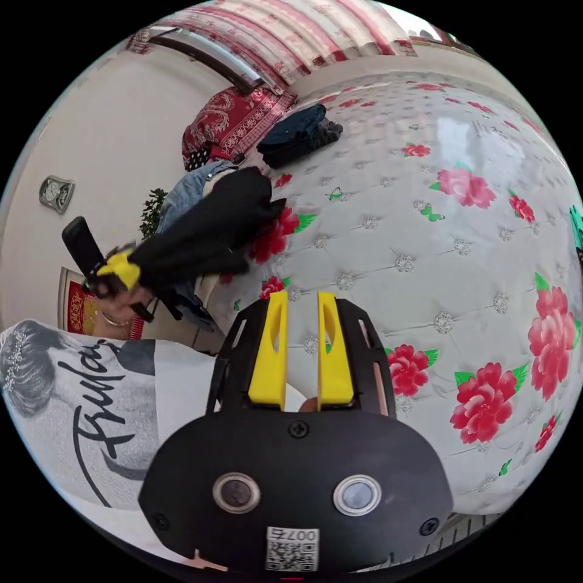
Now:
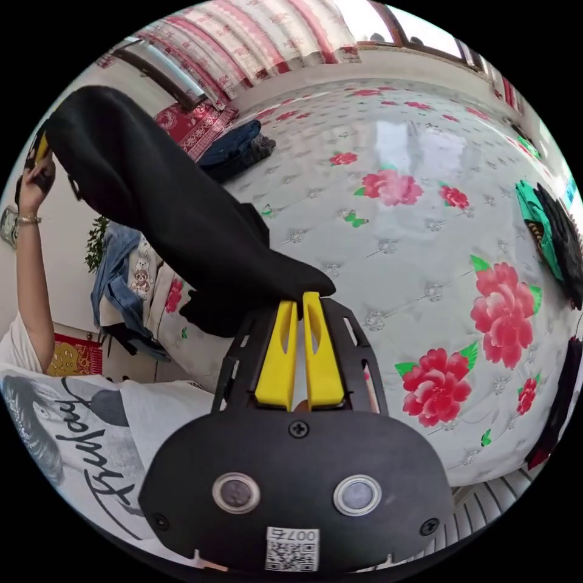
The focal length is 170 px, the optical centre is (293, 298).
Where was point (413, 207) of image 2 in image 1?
[487, 211]
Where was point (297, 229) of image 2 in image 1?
[371, 215]
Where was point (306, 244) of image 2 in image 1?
[380, 232]
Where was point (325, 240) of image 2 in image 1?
[400, 230]
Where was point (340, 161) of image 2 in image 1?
[413, 153]
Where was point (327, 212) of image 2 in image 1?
[402, 202]
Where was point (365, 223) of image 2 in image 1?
[441, 219]
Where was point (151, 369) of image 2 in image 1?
[191, 336]
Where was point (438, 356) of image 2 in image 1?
[494, 371]
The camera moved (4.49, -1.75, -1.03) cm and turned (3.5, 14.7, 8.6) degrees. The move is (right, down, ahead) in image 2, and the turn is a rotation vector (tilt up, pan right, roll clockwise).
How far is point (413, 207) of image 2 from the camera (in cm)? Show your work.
In image 1: (487, 211)
Lens distortion: too large to triangulate
Depth by eye ~ 29.3 cm
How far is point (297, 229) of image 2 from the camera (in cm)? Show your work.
In image 1: (371, 215)
Lens distortion: too large to triangulate
Depth by eye ~ 39.0 cm
